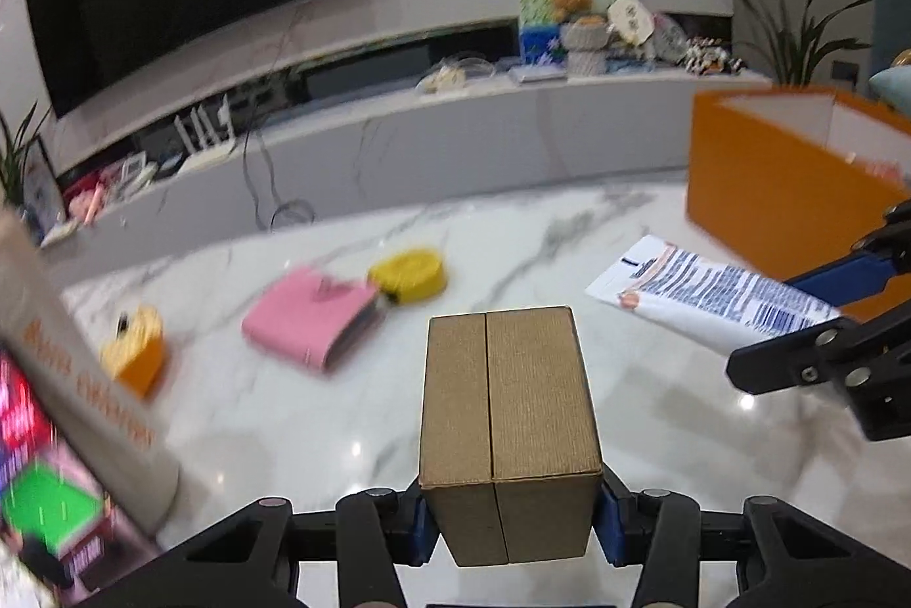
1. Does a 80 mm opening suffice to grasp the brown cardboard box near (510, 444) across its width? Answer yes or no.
yes
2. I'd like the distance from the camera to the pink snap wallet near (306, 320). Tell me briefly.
Maybe 325 mm.
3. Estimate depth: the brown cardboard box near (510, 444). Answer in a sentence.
It's 113 mm away.
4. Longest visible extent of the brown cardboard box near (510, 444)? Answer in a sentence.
It measures roughly 75 mm.
